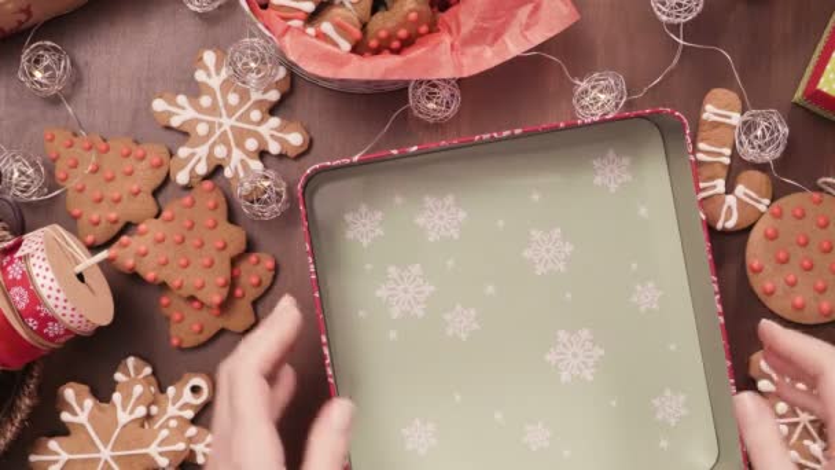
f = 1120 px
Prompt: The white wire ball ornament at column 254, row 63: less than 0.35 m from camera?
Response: no

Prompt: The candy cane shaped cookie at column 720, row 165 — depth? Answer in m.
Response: 0.71

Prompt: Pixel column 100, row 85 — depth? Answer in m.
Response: 0.73

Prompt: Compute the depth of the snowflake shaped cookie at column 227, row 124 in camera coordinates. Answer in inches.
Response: 28

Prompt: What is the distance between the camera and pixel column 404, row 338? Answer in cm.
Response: 69

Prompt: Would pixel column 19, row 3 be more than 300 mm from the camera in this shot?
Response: yes

